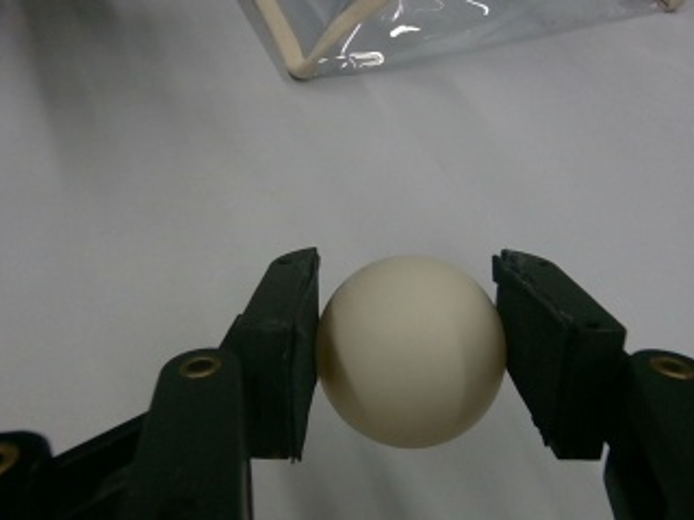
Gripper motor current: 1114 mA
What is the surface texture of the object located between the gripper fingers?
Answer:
Smooth and plain, without markings.
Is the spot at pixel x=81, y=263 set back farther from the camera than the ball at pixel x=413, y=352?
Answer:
Yes.
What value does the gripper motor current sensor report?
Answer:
The gripper motor current sensor reports 1114 mA.
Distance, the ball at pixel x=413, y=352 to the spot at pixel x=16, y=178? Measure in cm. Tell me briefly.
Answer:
Roughly 18.6 cm in a straight line.
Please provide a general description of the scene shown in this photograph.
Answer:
A dark two-fingered gripper holds a round, off-white object between its jaws above a pale surface. At the top of the view lies part of a clear, shiny, plastic-like item with a beige edge.
